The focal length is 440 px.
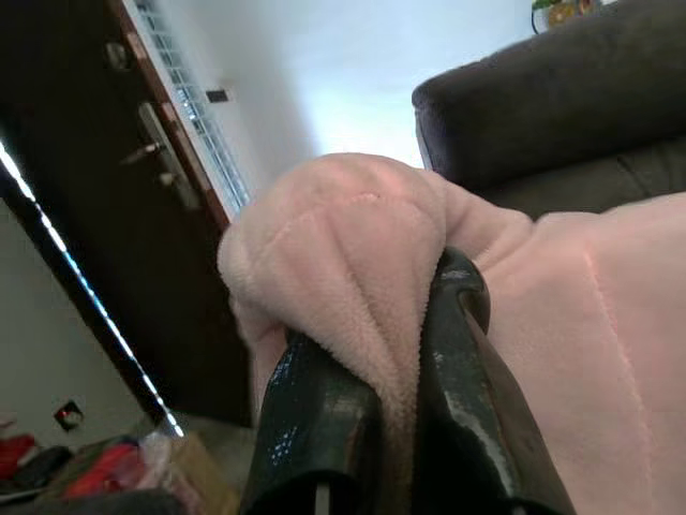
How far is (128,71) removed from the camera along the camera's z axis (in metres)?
1.002

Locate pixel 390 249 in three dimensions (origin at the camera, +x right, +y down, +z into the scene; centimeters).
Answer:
(0.7, -0.1, 6.5)

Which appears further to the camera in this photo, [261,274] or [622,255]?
[622,255]

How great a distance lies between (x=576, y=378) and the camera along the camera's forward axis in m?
0.087

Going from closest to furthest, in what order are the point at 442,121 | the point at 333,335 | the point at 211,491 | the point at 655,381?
the point at 333,335
the point at 655,381
the point at 442,121
the point at 211,491

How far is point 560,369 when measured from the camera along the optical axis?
0.291 ft

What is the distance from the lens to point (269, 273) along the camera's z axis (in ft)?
0.210

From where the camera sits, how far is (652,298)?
91 mm

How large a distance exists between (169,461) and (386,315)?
962 mm

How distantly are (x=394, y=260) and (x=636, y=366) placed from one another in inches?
2.32

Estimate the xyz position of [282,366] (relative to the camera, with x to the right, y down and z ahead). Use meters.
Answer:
(-0.009, 0.016, 0.063)

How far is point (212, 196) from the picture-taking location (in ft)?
3.547

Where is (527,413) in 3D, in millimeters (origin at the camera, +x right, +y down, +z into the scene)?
(24, 21, 56)

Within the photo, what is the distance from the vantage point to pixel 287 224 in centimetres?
6.5

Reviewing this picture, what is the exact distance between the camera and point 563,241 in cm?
10.7

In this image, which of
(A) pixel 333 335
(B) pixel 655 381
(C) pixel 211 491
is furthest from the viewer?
(C) pixel 211 491

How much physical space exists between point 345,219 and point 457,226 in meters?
0.050

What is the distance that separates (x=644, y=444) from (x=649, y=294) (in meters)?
0.031

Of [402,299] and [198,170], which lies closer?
[402,299]

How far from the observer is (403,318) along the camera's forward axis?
0.203 feet
